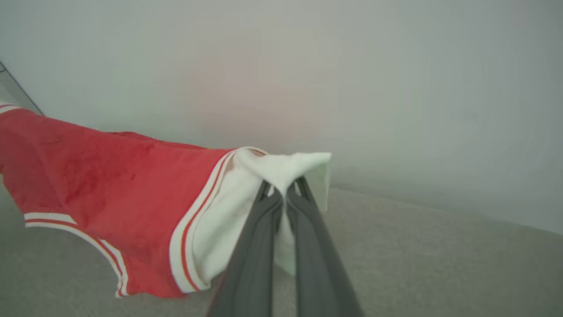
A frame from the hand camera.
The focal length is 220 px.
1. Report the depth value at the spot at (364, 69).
The camera is 331 millimeters from the spot at (364, 69).
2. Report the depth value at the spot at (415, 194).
The camera is 466 millimeters from the spot at (415, 194).
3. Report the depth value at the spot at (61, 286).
The camera is 205 millimeters from the spot at (61, 286).
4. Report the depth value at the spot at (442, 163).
The camera is 400 millimeters from the spot at (442, 163).
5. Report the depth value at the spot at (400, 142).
The camera is 396 millimeters from the spot at (400, 142).
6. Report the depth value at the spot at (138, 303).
The camera is 196 millimeters from the spot at (138, 303).
